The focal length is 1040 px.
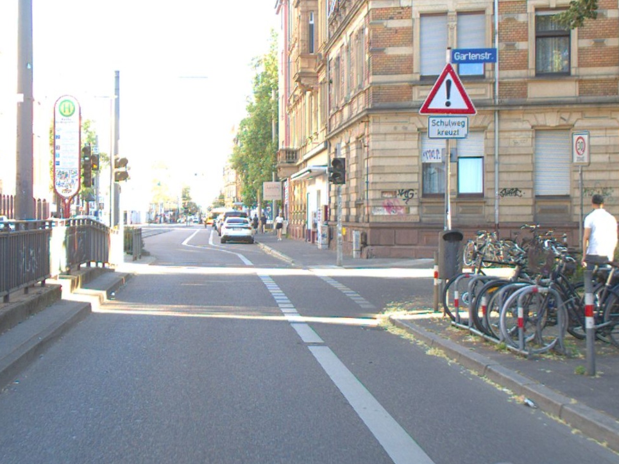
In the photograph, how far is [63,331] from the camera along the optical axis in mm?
12628

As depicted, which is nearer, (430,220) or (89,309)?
(89,309)

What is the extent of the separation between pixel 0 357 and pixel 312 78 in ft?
139

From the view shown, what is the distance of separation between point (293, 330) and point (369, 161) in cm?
2132

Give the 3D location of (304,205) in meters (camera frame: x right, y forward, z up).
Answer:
(-0.32, 59.40, 1.45)

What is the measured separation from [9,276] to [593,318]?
6801 millimetres

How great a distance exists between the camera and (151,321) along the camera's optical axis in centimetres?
1498

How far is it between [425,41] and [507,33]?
2.61m

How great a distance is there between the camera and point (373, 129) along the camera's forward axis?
34.6m

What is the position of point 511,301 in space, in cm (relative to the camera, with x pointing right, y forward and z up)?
(212, 1110, -70)

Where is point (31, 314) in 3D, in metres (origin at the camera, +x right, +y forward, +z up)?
(-3.58, 13.16, -1.01)

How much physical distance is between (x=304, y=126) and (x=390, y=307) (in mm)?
42221

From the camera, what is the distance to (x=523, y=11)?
33.6 meters

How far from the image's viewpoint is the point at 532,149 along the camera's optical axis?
110ft

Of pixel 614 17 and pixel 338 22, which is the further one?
pixel 338 22

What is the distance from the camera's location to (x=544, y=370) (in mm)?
9921

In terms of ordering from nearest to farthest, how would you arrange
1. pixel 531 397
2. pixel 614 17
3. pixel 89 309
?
pixel 531 397 < pixel 89 309 < pixel 614 17

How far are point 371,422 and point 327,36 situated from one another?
40916 mm

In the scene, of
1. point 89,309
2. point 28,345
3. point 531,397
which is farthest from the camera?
point 89,309

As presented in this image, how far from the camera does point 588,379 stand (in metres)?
9.39

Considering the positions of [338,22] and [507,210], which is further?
[338,22]

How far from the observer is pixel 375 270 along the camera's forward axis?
28127 millimetres

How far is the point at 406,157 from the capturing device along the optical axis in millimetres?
34328
